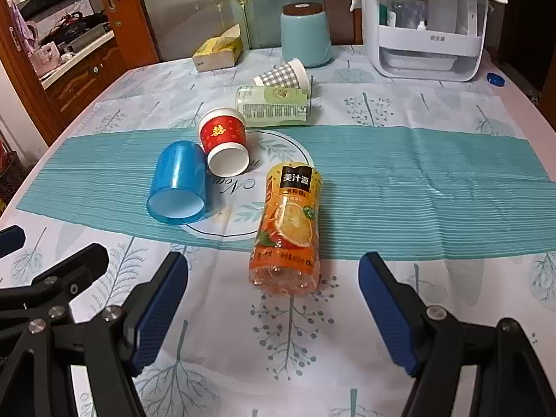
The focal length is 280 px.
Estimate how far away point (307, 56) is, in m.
0.564
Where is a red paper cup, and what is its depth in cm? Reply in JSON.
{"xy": [221, 130], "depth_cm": 35.6}
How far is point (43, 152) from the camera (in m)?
1.137
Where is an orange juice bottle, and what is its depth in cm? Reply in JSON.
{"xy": [283, 263], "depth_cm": 21.7}
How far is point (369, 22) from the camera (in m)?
0.477
